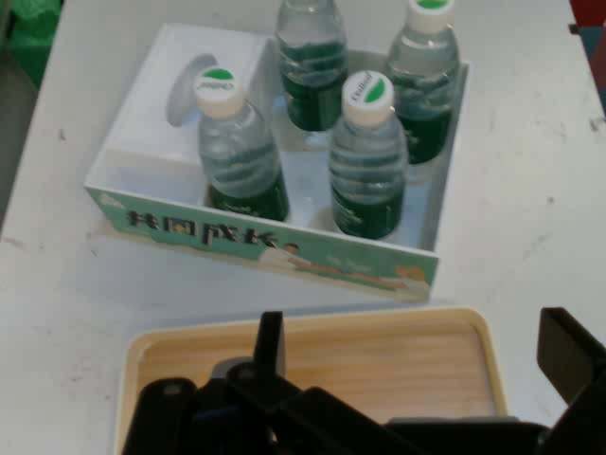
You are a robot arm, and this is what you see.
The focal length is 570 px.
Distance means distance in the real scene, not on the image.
Query: distance between pixel column 319, row 362 and pixel column 373, row 372? Use a full sentence.
Result: Measured point to point, pixel column 319, row 362 and pixel column 373, row 372 are 0.044 meters apart.
Query: What depth does the camera see pixel column 102, row 232 at? Use a full sentence.
Result: Pixel column 102, row 232 lies at roughly 0.553 meters from the camera.
Query: please estimate depth for pixel column 132, row 284
Use a full sentence.
Result: In camera coordinates, pixel column 132, row 284 has a depth of 0.524 meters.
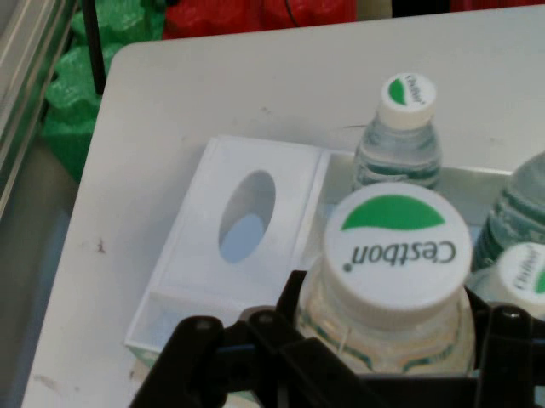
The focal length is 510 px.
Query: distance between pixel column 139, row 155 and pixel column 43, row 94? Use a full sentence.
Result: Measured point to point, pixel column 139, row 155 and pixel column 43, row 94 are 0.281 meters apart.
Query: What depth does the camera see pixel column 151, row 382 at? Use a full sentence.
Result: Pixel column 151, row 382 lies at roughly 0.111 meters from the camera.
Query: please estimate depth for pixel column 139, row 155
Use a full sentence.
Result: In camera coordinates, pixel column 139, row 155 has a depth of 0.561 meters.
